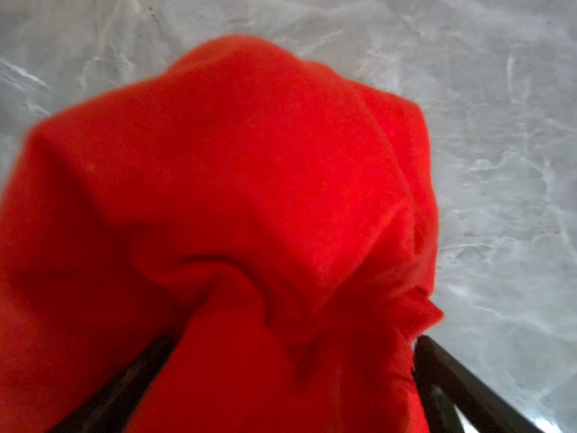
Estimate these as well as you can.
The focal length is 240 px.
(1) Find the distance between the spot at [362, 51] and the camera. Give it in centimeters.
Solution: 15.3 cm.
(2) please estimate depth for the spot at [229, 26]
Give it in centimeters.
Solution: 17.0 cm.
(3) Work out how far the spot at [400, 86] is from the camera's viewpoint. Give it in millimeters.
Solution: 147 mm.
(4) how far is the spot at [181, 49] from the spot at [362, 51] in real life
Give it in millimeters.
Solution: 126 mm.
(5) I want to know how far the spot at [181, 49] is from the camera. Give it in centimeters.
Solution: 17.3 cm.
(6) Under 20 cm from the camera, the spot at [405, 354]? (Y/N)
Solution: Y.
